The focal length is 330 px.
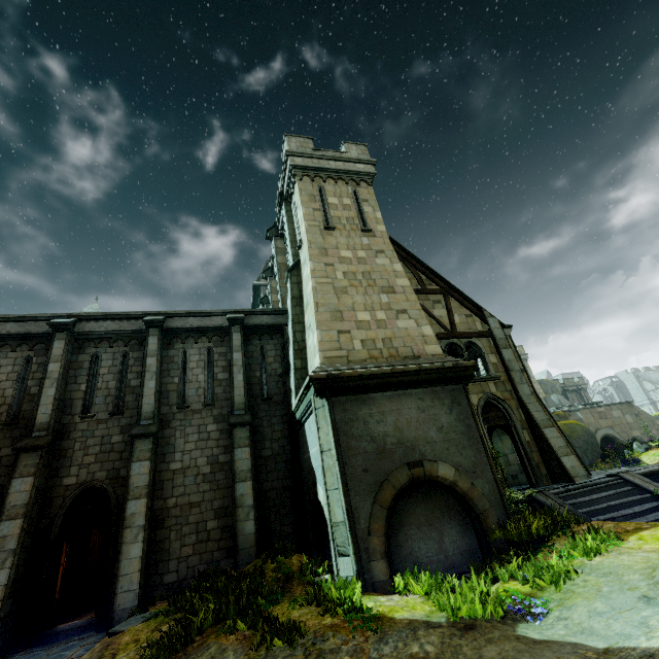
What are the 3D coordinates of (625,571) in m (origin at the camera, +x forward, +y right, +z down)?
(5.52, 4.96, 4.06)

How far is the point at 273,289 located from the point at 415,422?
13.7m

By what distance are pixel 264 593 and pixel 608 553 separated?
23.9 feet

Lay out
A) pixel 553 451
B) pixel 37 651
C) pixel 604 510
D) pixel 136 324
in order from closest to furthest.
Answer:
pixel 37 651 → pixel 604 510 → pixel 553 451 → pixel 136 324

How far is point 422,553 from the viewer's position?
8.02 m

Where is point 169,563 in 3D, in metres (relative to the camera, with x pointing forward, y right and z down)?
(10.27, -4.99, 7.30)

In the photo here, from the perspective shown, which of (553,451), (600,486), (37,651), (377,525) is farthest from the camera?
(553,451)

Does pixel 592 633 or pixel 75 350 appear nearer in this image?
pixel 592 633

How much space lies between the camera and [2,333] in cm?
1234

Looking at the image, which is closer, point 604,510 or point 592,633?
point 592,633

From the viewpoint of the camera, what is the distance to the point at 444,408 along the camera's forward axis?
9641mm

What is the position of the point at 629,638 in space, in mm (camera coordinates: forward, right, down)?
(4012, 3654, 3767)

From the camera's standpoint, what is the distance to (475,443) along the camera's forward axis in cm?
934

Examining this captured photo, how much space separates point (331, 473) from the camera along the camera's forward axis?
8.13 m

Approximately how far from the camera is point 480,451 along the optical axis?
9.27 metres

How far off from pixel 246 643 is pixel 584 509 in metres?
10.2

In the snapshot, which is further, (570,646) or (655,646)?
(570,646)

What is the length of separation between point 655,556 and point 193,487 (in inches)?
474

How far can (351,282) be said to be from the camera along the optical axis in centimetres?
1190

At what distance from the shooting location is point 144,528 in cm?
997

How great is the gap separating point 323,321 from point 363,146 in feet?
33.6

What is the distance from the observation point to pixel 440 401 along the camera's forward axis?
9719 millimetres

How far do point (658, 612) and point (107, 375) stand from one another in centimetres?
1553
